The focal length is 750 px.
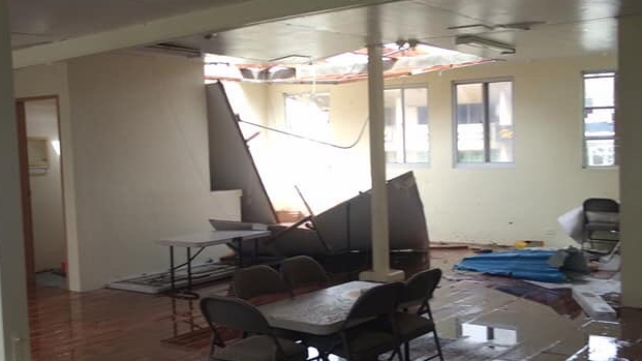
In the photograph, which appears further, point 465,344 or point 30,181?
point 30,181

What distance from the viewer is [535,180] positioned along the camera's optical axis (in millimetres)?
11414

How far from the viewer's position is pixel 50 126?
33.7ft

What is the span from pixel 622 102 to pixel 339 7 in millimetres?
3197

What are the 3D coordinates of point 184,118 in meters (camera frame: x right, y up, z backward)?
(-1.83, 0.83, -9.92)

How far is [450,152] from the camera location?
1210 cm

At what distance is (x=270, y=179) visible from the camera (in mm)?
13407

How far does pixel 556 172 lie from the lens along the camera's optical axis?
11267 mm

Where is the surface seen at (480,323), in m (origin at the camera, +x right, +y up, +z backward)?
(1.40, -1.26, -6.70)

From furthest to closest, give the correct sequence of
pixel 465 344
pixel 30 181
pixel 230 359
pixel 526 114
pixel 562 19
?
pixel 526 114 > pixel 30 181 > pixel 562 19 > pixel 465 344 > pixel 230 359

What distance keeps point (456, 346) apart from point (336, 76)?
269 inches

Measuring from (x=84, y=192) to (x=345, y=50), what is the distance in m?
3.50

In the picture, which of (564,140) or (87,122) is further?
(564,140)

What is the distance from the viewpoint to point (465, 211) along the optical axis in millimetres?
11975

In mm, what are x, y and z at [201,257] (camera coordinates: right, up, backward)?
(-1640, -1046, -10114)

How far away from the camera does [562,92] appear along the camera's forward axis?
441 inches

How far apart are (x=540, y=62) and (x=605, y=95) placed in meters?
1.02

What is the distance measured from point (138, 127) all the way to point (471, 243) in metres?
5.59

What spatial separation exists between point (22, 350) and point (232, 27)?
9.69 feet

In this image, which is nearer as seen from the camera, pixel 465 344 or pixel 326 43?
pixel 465 344

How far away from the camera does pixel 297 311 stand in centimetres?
427

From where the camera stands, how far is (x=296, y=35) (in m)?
7.76

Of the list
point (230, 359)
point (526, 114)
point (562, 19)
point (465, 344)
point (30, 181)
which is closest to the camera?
point (230, 359)
